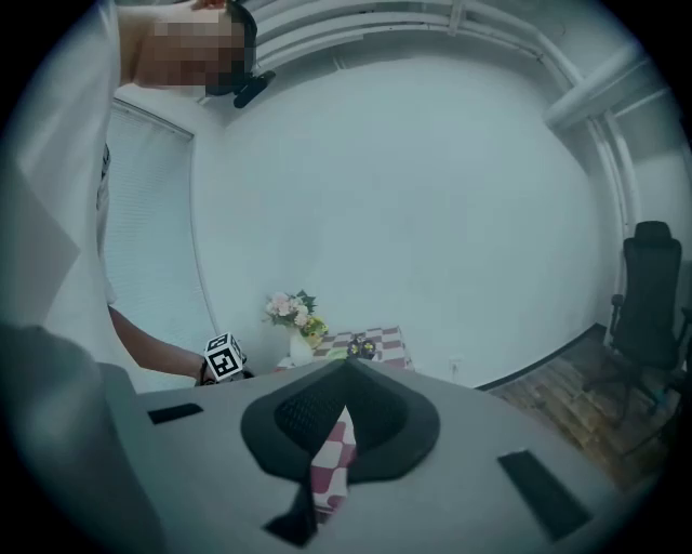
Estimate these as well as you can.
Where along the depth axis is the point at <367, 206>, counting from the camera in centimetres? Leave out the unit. 83.3
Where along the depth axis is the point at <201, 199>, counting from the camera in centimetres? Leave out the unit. 87.4
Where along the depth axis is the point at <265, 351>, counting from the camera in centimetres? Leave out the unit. 97.7
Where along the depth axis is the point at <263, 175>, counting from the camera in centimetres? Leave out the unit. 88.2
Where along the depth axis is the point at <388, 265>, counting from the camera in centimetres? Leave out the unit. 85.2
